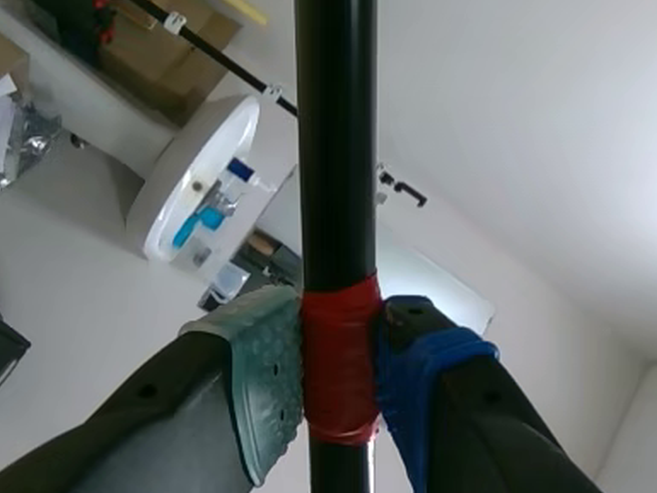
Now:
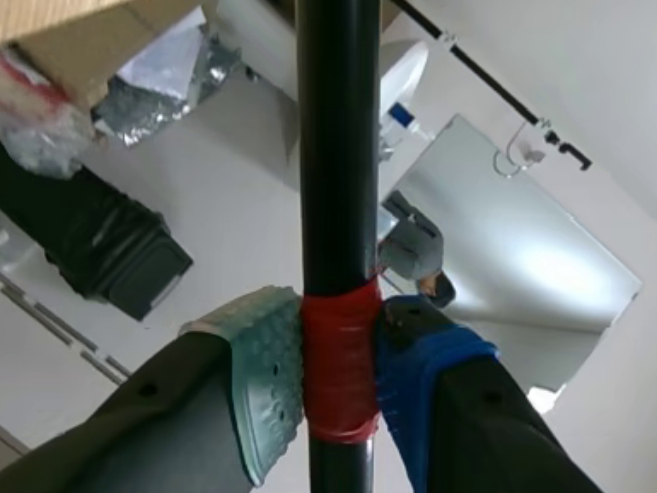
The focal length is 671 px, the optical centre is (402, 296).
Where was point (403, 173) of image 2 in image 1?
[250, 227]
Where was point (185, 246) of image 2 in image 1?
[18, 329]
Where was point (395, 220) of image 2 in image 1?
[246, 275]
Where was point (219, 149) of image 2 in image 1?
[48, 221]
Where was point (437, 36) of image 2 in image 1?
[263, 90]
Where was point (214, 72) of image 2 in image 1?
[33, 141]
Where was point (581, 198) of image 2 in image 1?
[422, 233]
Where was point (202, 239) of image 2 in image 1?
[37, 320]
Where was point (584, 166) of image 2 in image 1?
[420, 203]
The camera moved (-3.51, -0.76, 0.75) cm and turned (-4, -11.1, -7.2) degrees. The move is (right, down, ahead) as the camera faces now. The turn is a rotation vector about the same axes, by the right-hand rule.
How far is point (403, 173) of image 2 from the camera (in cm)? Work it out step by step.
Same point in image 1: (250, 227)
Lens distortion: small
Without the rotation = (250, 227) rotated by (4, 11.1, 7.2) degrees = (394, 171)
Shift in x = 394 - 403 = -9 px, too small to triangulate
Depth by eye: about 230.8 cm
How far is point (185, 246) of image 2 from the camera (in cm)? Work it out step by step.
Same point in image 1: (18, 329)
Lens distortion: small
Without the rotation = (18, 329) rotated by (4, 11.1, 7.2) degrees = (176, 245)
Shift in x = 176 - 185 = -9 px, too small to triangulate
Depth by eye: about 219.8 cm
